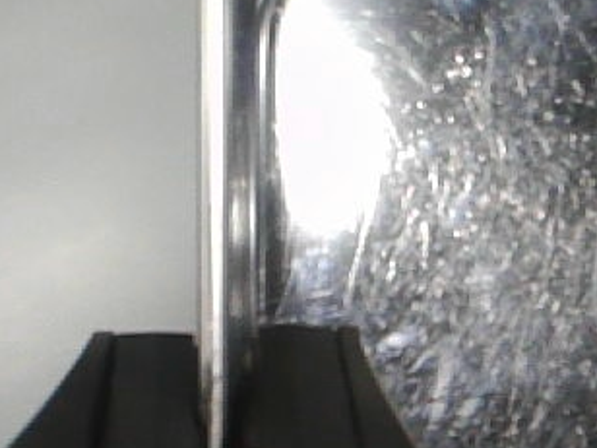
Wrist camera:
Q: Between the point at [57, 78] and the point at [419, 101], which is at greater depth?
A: the point at [57, 78]
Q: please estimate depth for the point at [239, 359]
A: 11.4cm
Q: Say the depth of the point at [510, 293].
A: 15.8cm
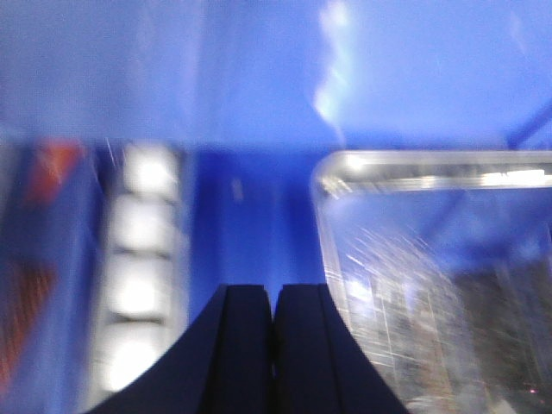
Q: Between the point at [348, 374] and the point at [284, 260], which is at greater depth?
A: the point at [284, 260]
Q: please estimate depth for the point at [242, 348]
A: 8.7cm
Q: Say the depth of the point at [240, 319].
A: 9.5cm
